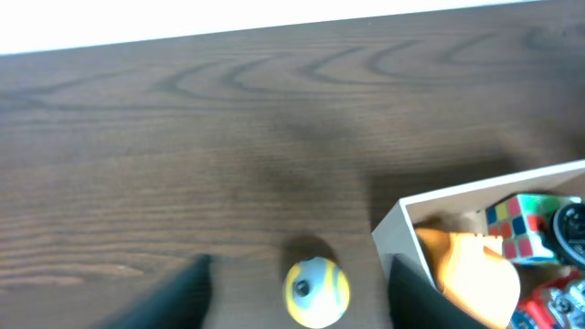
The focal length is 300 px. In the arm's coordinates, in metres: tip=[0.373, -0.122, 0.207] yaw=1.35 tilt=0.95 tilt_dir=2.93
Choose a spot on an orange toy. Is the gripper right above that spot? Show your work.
Orange toy: pixel (476, 275)
Where the gripper would land: (294, 306)
Gap right in the image ~ 0.138 m
Gap up in the image ~ 0.018 m
Image right, in the arm's axes = (cos(yaw), sin(yaw)) = (cos(1.35), sin(1.35)) = (0.219, 0.976)
Image up, in the arm's axes = (-sin(yaw), cos(yaw)) = (-0.976, 0.219)
Move = gap right * image right + gap up * image up = 0.138 * (0.219, 0.976) + 0.018 * (-0.976, 0.219) = (0.013, 0.139) m
Goal = tip + move = (0.373, -0.122) + (0.013, 0.139) = (0.386, 0.017) m
Distance to move = sqrt(0.013**2 + 0.139**2) = 0.140 m
Lined up (within 0.02 m)? 0.140 >= 0.02, so no
